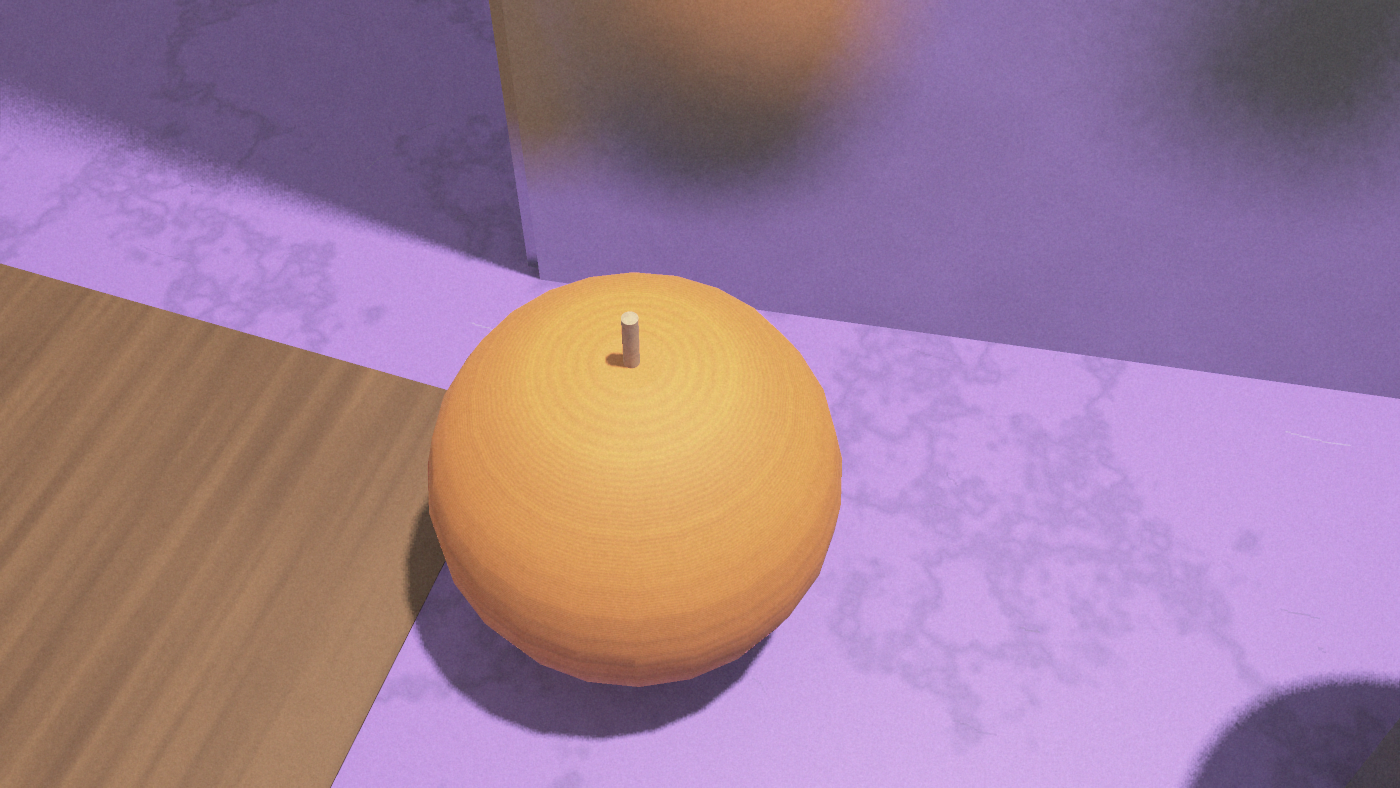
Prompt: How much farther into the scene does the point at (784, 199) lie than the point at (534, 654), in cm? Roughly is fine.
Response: 5

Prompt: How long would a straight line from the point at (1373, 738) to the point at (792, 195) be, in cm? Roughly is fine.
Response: 15

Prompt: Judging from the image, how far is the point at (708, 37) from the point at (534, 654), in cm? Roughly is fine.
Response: 11

